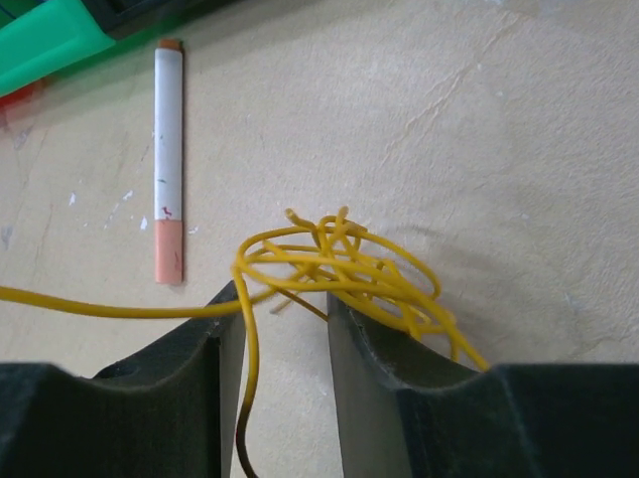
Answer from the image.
From the viewpoint of this photo, the green plastic bin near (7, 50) is 24 cm away.
From the viewpoint of this photo, the white marker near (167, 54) is 22 cm away.
With respect to the gripper tips, the lateral displacement of the green plastic bin is 16 cm left.
In this image, the white marker sits on the gripper's left.
